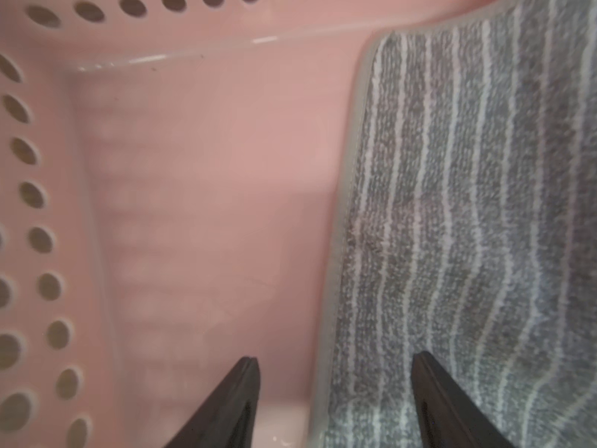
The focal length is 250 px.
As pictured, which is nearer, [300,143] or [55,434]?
[55,434]

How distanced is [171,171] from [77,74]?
49 millimetres

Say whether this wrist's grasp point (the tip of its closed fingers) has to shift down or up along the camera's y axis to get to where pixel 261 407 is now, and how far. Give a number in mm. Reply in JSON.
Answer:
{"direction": "down", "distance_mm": 21}

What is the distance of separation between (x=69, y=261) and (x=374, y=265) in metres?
0.115

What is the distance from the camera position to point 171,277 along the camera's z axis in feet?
0.369

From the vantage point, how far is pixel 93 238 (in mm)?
107

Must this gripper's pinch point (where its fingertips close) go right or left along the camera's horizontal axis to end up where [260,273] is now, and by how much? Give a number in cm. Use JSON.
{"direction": "left", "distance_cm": 2.6}

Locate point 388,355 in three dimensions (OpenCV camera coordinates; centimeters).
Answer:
(3.9, 5.3, 10.5)

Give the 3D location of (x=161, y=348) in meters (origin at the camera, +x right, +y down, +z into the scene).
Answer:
(-0.056, 0.048, 0.109)

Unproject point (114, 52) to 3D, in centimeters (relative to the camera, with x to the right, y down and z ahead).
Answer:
(-7.5, -6.5, 11.0)

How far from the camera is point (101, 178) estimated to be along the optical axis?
111 millimetres

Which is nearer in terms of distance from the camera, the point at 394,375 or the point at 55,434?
the point at 55,434

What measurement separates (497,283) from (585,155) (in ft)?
0.174

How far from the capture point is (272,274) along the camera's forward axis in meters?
0.115

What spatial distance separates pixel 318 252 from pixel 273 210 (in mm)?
28

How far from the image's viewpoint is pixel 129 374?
107mm

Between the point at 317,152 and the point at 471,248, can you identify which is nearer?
the point at 471,248

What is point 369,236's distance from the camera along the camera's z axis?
4.22 inches

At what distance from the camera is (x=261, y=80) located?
120 mm

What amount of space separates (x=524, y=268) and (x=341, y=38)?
12.5 cm

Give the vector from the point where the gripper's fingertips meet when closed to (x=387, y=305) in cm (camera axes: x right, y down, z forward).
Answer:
(3.0, -1.8, 1.1)

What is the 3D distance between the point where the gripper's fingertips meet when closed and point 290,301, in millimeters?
29

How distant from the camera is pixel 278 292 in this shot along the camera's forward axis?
114 mm

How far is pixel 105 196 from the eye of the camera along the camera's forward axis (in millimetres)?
111
